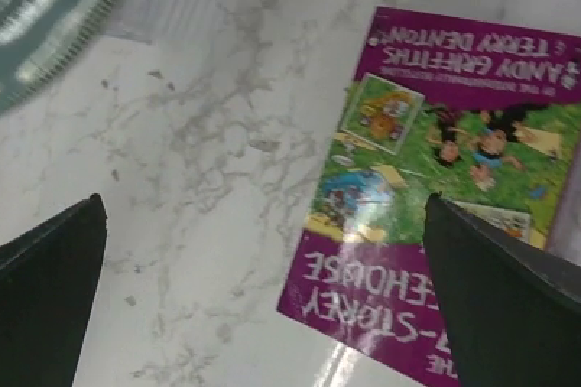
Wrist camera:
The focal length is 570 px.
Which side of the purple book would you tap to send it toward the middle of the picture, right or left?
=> right
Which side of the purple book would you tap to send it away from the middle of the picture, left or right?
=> left
